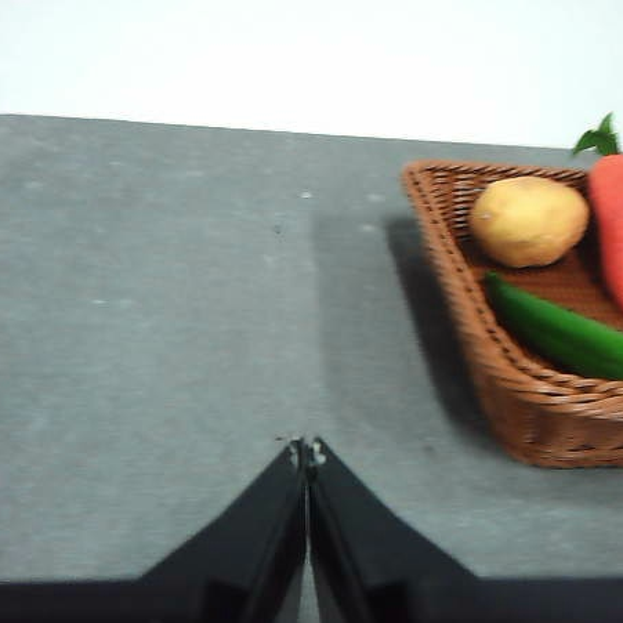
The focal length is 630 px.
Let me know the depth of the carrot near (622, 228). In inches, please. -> around 16.8 in
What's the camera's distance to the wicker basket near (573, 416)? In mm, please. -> around 247 mm
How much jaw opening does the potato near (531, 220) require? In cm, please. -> around 8.2 cm
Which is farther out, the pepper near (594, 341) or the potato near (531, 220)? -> the potato
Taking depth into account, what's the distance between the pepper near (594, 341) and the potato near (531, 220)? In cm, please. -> around 11.5 cm
